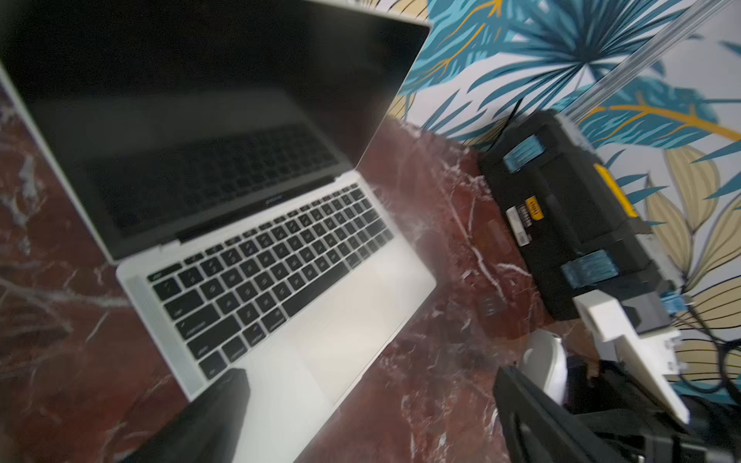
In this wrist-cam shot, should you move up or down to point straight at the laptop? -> Up
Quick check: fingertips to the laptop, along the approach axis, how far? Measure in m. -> 0.123 m
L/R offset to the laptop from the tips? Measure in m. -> 0.111 m left
